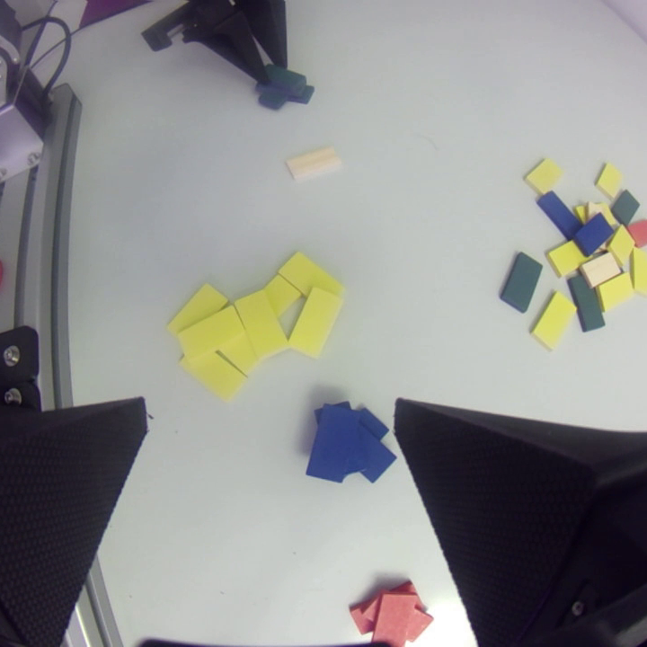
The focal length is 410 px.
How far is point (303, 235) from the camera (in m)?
0.289
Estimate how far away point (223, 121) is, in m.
0.340
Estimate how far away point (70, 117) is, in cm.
35.1
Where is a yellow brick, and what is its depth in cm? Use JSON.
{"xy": [321, 308], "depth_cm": 25.8}
